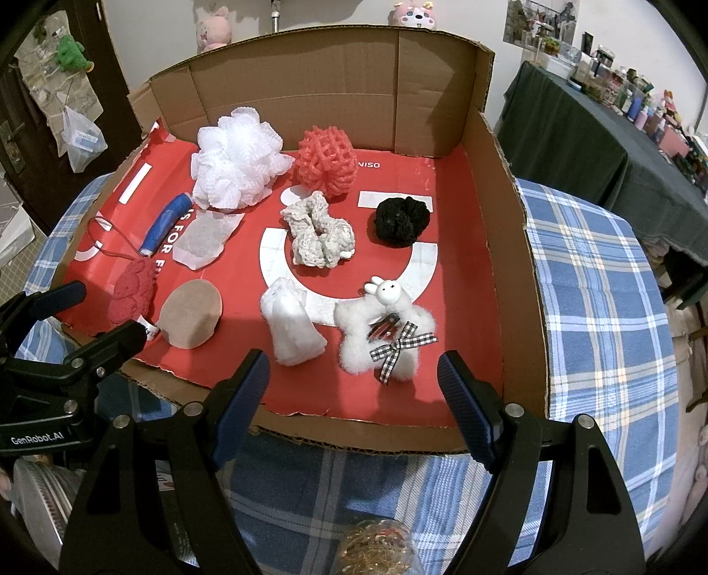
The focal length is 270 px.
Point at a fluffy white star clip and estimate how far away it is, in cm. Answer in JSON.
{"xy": [381, 332], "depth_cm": 15.9}
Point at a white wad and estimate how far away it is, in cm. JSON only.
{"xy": [292, 327], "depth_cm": 15.5}
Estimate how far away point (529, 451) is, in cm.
5.0
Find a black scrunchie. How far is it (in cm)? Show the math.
Position in the image: (395, 220)
Edges: (390, 245), (410, 196)
Size in the image = √((410 − 390)² + (245 − 196)²) = 53 px
Actual size ≈ 3.9 cm
Distance from the camera = focal length × actual size / size in the image = 270 × 3.9 / 53 = 19.9 cm
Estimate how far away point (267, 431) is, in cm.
10.9
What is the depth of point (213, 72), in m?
0.192
